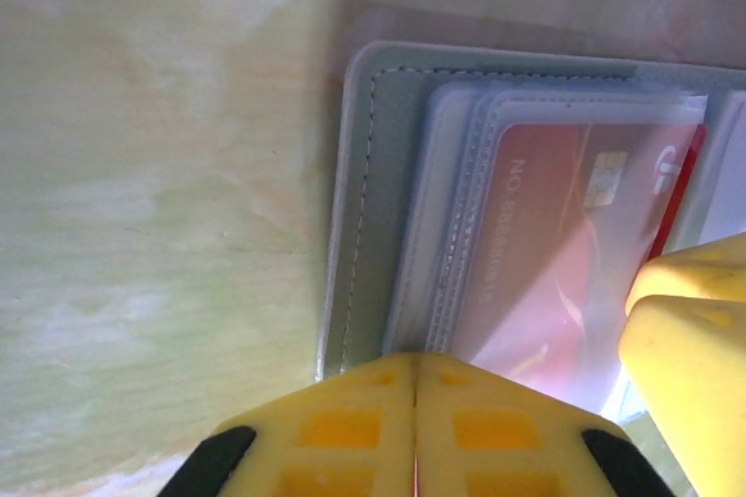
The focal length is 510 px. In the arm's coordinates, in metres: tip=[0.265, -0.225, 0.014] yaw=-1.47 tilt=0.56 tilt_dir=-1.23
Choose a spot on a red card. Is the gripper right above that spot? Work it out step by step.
Red card: pixel (551, 228)
Spot straight below the gripper: (415, 346)
Offset right in the picture ≈ 0.024 m
Offset up in the picture ≈ 0.022 m
Picture right, in the arm's axes = (cos(yaw), sin(yaw)) = (cos(-1.47), sin(-1.47)) = (0.101, -0.995)
Picture up, in the arm's axes = (-sin(yaw), cos(yaw)) = (0.995, 0.101)
Move = offset right × picture right + offset up × picture up = 0.024 × (0.101, -0.995) + 0.022 × (0.995, 0.101) = (0.024, -0.022) m
Target = tip + move = (0.265, -0.225) + (0.024, -0.022) = (0.289, -0.247) m
Distance to move = √(0.024² + (-0.022)²) = 0.033 m
Lined up (within 0.02 m)? 0.033 ≥ 0.02, so no
